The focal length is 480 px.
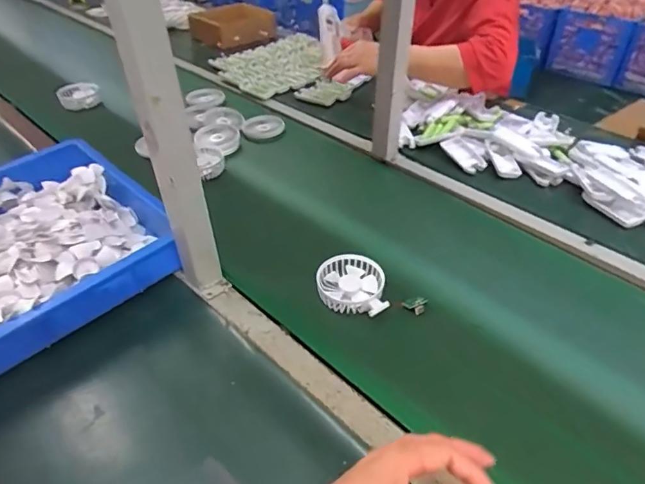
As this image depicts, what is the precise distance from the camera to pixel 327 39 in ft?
4.090

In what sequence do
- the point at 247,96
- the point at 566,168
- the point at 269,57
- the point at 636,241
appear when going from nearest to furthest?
the point at 636,241, the point at 566,168, the point at 247,96, the point at 269,57

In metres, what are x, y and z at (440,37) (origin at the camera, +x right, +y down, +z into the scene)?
(0.273, -0.473, 1.097)

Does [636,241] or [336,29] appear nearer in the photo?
[636,241]

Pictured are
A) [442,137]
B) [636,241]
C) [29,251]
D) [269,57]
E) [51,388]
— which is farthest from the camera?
[269,57]

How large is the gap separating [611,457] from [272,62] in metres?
1.156

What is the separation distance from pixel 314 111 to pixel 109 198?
0.541m

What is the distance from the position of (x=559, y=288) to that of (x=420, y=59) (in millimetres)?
494

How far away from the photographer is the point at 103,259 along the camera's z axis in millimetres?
648

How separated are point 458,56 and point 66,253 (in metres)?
0.776

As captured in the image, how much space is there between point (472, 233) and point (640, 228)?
262 mm

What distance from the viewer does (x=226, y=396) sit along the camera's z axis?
1.801 feet

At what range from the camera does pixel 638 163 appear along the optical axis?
0.877m

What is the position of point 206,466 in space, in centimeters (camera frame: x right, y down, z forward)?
(-12.1, 23.2, 49.6)

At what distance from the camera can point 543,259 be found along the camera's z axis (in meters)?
0.700

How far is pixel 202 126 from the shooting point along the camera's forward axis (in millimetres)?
1023

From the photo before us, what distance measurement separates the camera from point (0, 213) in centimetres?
78.0

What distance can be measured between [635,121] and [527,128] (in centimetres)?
50.2

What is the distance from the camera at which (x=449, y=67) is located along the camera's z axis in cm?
93.9

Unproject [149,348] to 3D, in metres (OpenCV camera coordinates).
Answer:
(-0.214, 0.132, 0.594)

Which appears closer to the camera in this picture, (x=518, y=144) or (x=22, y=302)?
(x=22, y=302)

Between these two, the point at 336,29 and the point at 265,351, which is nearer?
the point at 265,351

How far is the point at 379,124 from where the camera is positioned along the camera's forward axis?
89.5cm
